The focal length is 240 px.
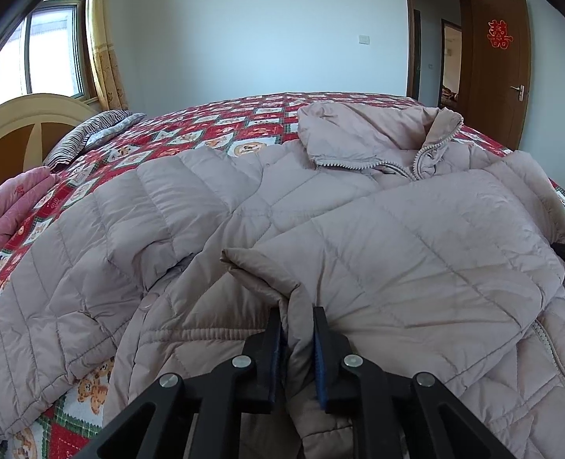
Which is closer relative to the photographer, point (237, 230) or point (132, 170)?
point (237, 230)

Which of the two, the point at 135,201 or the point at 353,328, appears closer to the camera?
the point at 353,328

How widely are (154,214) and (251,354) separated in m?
0.125

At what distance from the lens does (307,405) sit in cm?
7.0

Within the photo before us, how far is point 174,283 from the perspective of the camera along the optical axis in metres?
0.122

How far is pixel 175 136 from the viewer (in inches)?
21.80

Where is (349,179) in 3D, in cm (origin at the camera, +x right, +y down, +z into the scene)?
(6.2, -4.8, 21.4)

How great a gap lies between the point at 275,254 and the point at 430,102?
4391 mm

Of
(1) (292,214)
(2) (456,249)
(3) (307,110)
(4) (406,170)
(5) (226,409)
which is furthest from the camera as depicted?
(3) (307,110)

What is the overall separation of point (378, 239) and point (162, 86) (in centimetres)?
232.0

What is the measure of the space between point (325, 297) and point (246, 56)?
2.134 m

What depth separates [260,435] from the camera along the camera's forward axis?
0.066 metres

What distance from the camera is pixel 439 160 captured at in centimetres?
24.8

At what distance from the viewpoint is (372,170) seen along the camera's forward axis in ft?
0.755

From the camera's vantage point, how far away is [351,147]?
23.3 cm

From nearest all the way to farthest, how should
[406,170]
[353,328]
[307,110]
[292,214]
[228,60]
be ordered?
[353,328] → [292,214] → [406,170] → [307,110] → [228,60]

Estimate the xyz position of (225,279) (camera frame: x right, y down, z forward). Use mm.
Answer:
(-29, 25, 118)

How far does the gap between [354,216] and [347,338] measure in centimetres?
8.2

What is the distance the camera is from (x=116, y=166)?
1.402 feet

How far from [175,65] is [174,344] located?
228.6cm

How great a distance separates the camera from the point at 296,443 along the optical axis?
0.066 metres

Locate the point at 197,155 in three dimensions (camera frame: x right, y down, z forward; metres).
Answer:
(-0.083, -0.073, 0.218)
